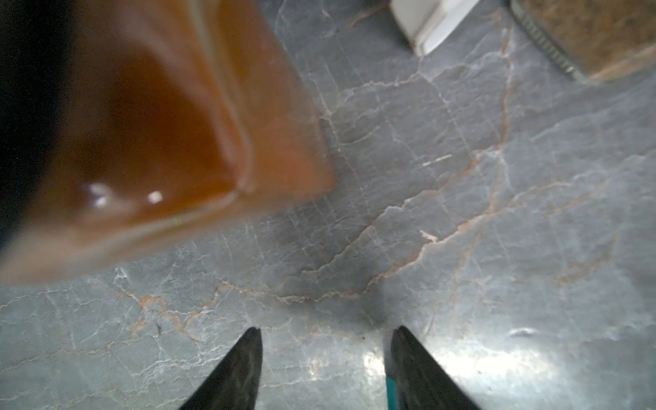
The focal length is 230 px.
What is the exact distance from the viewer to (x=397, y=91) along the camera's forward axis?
3.80 inches

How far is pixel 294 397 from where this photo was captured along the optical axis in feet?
0.383

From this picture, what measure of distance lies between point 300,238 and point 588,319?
0.401ft

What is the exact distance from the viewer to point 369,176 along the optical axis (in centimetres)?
10.1

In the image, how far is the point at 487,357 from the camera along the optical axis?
10.0cm

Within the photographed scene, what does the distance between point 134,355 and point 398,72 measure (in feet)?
0.643

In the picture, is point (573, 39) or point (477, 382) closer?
point (573, 39)

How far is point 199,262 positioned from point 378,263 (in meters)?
0.090

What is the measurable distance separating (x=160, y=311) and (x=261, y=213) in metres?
0.080

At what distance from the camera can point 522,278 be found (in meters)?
0.095

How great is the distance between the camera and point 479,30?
89mm

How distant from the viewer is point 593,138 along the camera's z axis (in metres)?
0.087

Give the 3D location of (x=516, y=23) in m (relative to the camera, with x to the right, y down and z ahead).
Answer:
(0.073, -0.066, 0.087)

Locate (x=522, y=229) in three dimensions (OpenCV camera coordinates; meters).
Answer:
(0.080, 0.009, 0.093)

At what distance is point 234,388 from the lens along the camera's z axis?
6.8 cm

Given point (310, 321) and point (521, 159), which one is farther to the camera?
point (310, 321)

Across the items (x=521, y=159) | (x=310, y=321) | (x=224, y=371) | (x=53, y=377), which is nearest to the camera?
(x=224, y=371)

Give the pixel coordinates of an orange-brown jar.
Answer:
[160,135]
